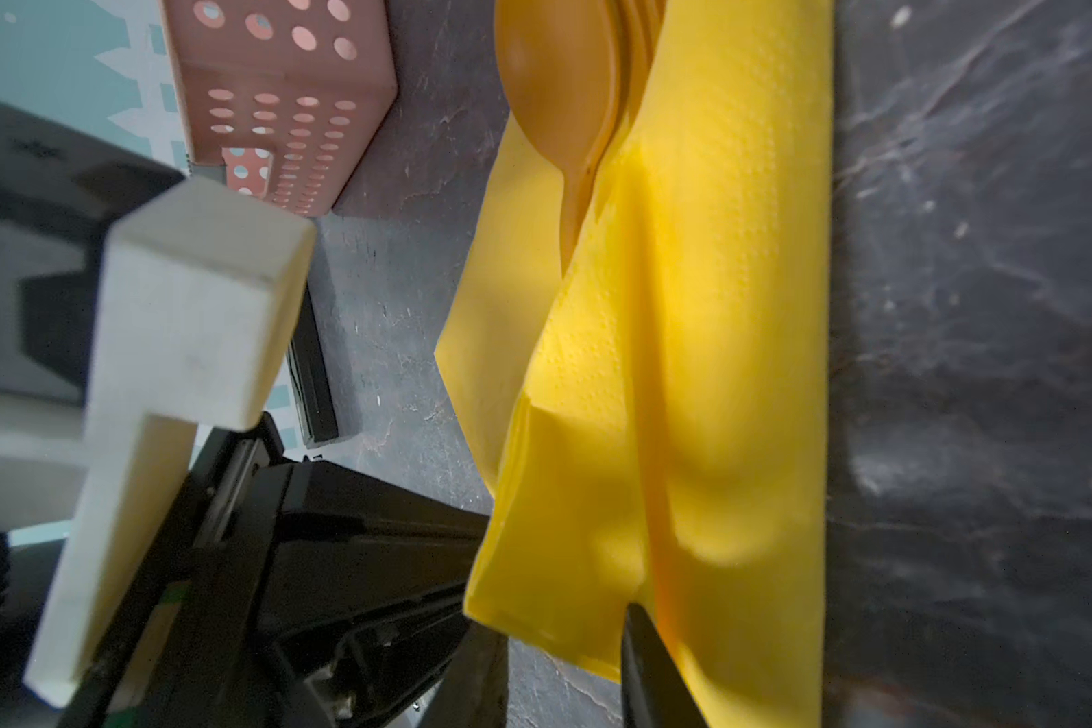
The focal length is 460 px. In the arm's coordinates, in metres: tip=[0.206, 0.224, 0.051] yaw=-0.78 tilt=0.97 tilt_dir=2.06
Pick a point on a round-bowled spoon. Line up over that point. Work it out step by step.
Round-bowled spoon: pixel (552, 73)
Where the gripper would land: (559, 639)
Error right in the image ≈ -0.034 m
Error up in the image ≈ 0.111 m
Image right, in the arm's axes = (cos(yaw), sin(yaw)) = (cos(-0.78), sin(-0.78)) = (0.711, -0.703)
Image up, in the arm's axes = (-sin(yaw), cos(yaw)) = (0.703, 0.711)
Move = error right · image right + error up · image up = -0.034 · (0.711, -0.703) + 0.111 · (0.703, 0.711) = (0.054, 0.103) m
Target = tip + move = (0.206, 0.224) + (0.054, 0.103) = (0.260, 0.327) m
Distance to move = √(0.054² + 0.103²) = 0.116 m
Lined up already (within 0.02 m)? 0.116 ≥ 0.02, so no
